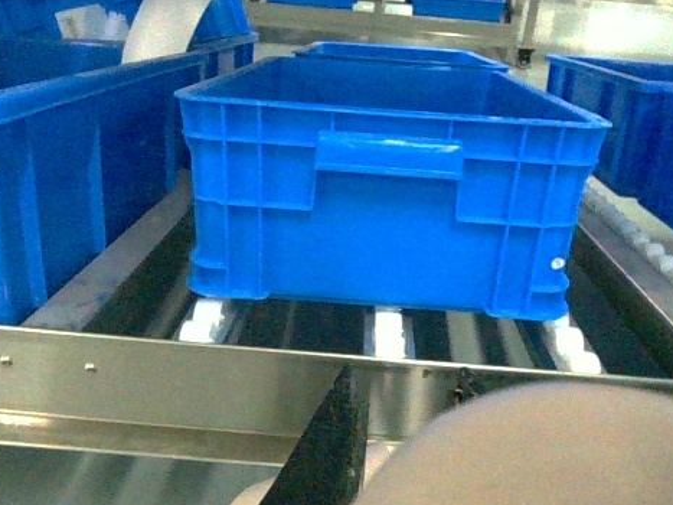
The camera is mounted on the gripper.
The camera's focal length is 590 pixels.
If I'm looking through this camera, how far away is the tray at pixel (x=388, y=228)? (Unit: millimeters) 463 millimeters
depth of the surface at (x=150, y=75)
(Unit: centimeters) 56.9 centimeters
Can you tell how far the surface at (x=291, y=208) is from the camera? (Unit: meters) 0.450 meters
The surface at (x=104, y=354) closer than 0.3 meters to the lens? no
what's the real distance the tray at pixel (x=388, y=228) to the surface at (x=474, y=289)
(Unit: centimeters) 8.9 centimeters
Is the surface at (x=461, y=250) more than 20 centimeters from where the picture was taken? yes
